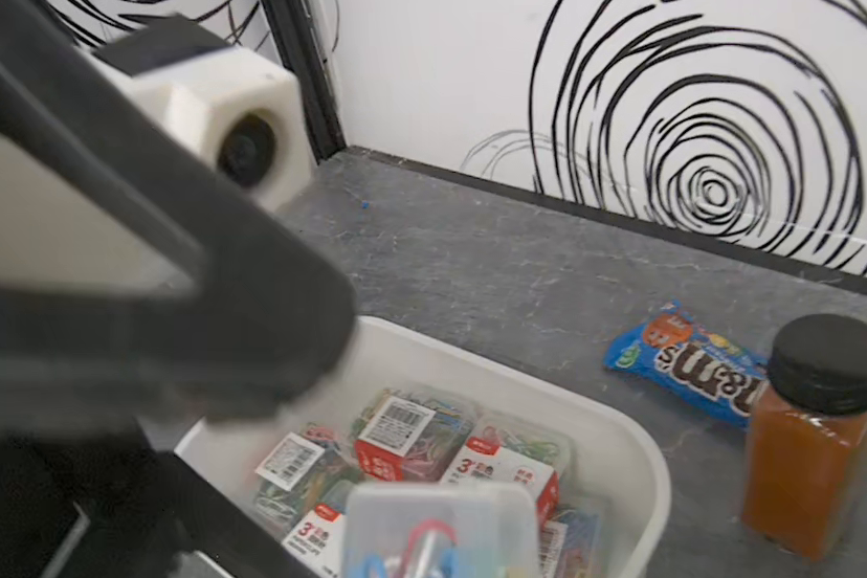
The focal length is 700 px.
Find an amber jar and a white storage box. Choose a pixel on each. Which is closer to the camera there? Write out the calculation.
Amber jar: pixel (815, 418), depth ≈ 28.0 cm
White storage box: pixel (620, 466), depth ≈ 33.7 cm
Depths: 28.0 < 33.7
Closer to the camera: amber jar
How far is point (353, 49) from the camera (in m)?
0.72
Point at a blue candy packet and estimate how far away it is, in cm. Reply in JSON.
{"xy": [675, 353], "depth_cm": 41.4}
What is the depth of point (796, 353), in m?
0.28
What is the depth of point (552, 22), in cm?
54.5
